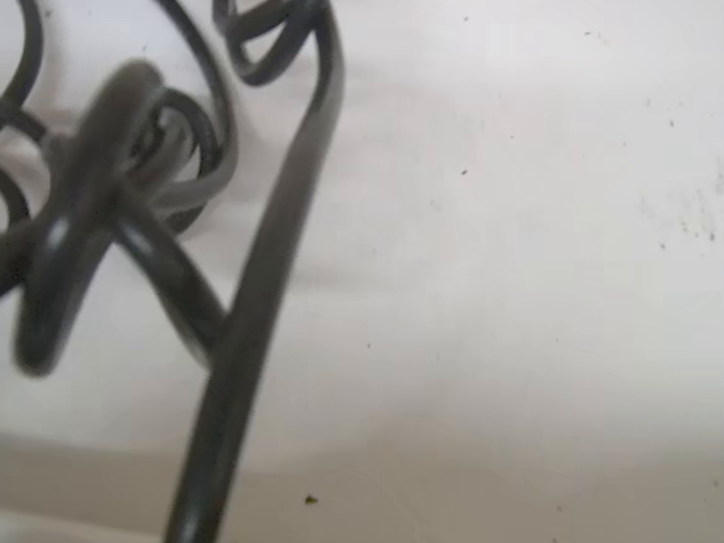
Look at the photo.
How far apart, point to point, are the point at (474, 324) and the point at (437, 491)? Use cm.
Straight line: 4.3 cm.
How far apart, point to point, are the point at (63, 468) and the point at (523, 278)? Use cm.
Straight line: 12.7 cm.
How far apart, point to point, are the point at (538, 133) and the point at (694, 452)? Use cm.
Straight line: 9.6 cm.
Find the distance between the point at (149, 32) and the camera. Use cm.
The depth is 19.1 cm.
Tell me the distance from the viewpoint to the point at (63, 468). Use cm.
Estimated at 13.4 cm.
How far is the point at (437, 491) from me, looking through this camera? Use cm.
Its depth is about 14.7 cm.
